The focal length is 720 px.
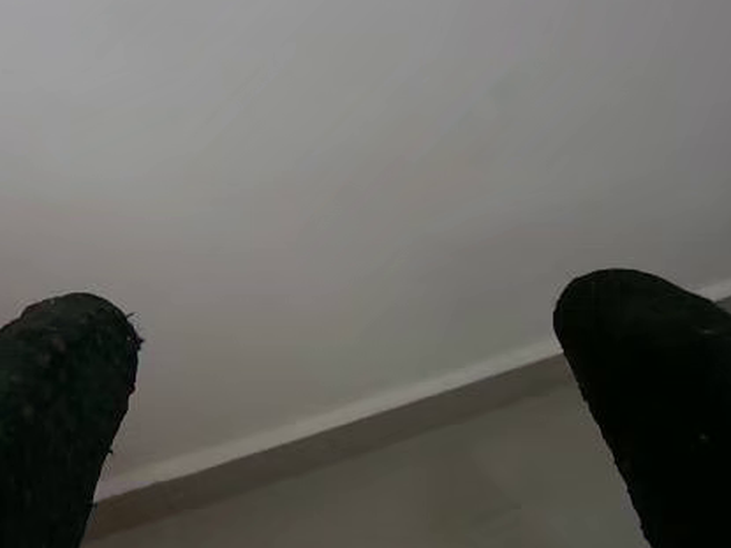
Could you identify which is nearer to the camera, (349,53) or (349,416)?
(349,53)

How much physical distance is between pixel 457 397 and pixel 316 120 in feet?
1.47

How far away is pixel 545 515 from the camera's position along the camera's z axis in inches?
33.94

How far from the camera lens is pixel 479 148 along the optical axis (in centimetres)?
69.6

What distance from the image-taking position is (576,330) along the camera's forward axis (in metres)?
0.10

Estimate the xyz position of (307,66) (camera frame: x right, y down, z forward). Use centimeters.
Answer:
(-4.7, -16.6, 56.6)

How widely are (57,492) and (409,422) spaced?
2.794ft

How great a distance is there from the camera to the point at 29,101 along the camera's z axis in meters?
0.49

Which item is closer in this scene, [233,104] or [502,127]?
[233,104]

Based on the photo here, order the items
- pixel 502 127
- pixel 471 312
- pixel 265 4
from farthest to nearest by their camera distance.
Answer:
1. pixel 471 312
2. pixel 502 127
3. pixel 265 4

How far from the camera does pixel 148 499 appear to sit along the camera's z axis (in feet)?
2.71

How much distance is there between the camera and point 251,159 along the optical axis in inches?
23.46

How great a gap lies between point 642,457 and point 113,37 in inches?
19.40

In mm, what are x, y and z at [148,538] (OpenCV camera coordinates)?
(-263, 321, 861)

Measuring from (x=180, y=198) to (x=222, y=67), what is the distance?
11.8 centimetres

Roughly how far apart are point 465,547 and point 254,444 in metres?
0.27

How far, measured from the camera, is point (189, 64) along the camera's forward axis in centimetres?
52.5

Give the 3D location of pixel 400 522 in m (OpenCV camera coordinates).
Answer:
(0.041, 0.294, 0.868)

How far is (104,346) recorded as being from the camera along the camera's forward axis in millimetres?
89

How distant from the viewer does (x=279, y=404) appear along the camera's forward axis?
82.0cm

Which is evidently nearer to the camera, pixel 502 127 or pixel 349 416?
pixel 502 127

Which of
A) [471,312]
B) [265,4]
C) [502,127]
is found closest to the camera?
[265,4]

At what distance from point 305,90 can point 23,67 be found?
0.704ft
